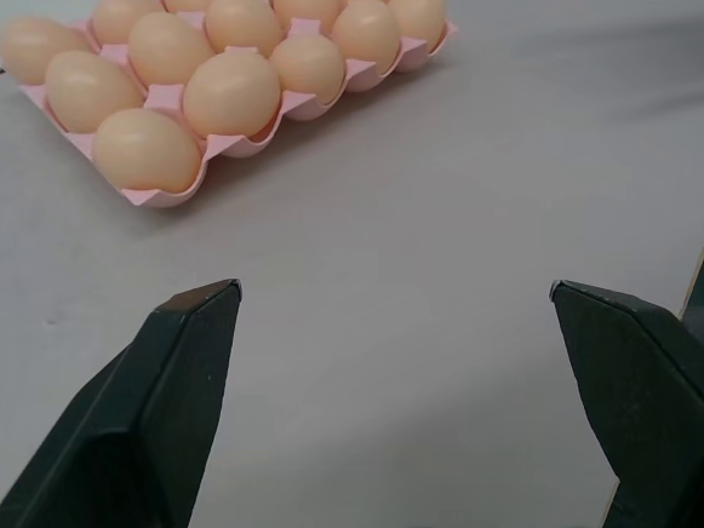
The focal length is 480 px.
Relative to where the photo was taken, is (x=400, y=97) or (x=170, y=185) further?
(x=400, y=97)

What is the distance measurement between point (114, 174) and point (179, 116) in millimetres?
44

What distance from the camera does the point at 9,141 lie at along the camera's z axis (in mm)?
244

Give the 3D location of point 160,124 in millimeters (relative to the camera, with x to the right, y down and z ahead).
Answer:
(-86, -63, 213)

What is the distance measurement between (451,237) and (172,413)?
7.29 inches

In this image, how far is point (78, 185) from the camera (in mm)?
233

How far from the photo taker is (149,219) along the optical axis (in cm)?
22.5

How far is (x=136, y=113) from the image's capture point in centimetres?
21.1

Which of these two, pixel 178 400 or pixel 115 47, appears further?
pixel 115 47

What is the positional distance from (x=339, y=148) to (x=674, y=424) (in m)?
0.221

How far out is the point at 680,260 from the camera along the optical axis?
0.239 metres

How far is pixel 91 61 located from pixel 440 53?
8.28 inches

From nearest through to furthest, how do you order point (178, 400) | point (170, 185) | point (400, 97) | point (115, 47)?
1. point (178, 400)
2. point (170, 185)
3. point (115, 47)
4. point (400, 97)

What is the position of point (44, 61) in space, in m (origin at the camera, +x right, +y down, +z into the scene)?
(-0.149, -0.098, 0.229)

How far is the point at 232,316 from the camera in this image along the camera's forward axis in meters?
0.096

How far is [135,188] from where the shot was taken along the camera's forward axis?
0.677 feet

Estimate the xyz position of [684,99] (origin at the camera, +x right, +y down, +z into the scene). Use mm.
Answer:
(219, -109, 313)

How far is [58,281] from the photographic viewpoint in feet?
0.658

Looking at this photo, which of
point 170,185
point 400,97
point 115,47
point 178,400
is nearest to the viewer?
point 178,400

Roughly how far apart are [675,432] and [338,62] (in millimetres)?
224

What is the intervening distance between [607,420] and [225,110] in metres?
0.198

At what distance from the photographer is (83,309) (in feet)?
0.637

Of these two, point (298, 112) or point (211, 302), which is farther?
point (298, 112)
